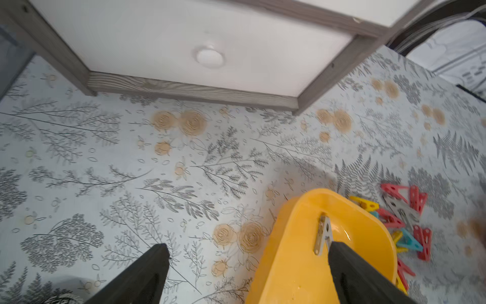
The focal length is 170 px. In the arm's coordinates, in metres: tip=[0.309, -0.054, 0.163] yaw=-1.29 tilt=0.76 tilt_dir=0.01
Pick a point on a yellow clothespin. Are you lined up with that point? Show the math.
Yellow clothespin: pixel (370, 206)
Going straight down, the gripper lands at: (219, 219)
Gap right in the picture ≈ 0.261 m
Gap up in the picture ≈ 0.014 m
Picture right, in the arm's axes = (cos(yaw), sin(yaw)) = (cos(-1.29), sin(-1.29)) = (0.277, -0.961)
Picture up, in the arm's axes = (-sin(yaw), cos(yaw)) = (0.961, 0.277)
Move = gap right × picture right + gap up × picture up = 0.261 × (0.277, -0.961) + 0.014 × (0.961, 0.277) = (0.086, -0.247) m
New position = tip + move = (0.309, -0.054) + (0.086, -0.247) = (0.395, -0.301) m
Distance to move = √(0.086² + (-0.247)²) = 0.262 m
Lined up (within 0.02 m)? 0.262 ≥ 0.02, so no
